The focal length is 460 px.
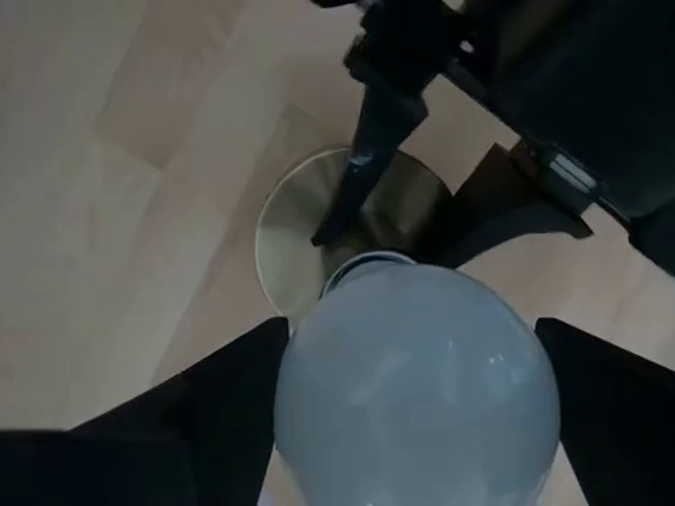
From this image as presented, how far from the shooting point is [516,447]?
0.263 ft

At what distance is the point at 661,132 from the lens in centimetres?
8.4

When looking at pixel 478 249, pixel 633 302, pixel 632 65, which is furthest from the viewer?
pixel 633 302

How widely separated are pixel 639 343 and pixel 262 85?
0.303 m

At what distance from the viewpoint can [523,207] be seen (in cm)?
15.6

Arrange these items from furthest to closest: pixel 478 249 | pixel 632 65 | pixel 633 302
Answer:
1. pixel 633 302
2. pixel 478 249
3. pixel 632 65

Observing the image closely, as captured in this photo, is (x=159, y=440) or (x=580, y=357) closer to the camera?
(x=159, y=440)

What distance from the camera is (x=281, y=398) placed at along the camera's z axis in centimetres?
9.1

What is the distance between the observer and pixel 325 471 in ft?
0.272

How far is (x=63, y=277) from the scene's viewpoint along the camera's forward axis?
0.268 metres

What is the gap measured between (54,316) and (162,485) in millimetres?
257

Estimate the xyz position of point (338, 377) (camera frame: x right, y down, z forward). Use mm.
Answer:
(0, 23, 84)

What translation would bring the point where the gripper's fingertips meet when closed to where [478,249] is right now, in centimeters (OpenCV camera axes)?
(3.7, -2.1, 6.5)

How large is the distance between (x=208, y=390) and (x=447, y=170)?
23.3 cm

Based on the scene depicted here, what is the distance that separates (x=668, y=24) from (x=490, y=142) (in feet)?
0.677

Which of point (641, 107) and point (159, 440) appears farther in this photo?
point (641, 107)

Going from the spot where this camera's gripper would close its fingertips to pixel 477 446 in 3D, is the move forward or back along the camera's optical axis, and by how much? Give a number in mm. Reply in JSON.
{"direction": "back", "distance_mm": 29}

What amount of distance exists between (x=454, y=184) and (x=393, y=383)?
0.215 metres

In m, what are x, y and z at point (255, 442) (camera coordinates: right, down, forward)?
(-0.015, 0.035, 0.085)

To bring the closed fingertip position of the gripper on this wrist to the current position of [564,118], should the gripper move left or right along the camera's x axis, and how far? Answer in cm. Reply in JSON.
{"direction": "right", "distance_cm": 2.7}

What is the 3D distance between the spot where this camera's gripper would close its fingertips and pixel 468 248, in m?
0.076

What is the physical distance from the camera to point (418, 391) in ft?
0.264

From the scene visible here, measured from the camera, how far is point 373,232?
7.44 inches

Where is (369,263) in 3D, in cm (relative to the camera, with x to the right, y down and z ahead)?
(1.2, 0.4, 17.0)

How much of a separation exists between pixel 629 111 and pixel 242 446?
94mm

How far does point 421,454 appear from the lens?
0.079 m

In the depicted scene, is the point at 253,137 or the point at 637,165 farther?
the point at 253,137
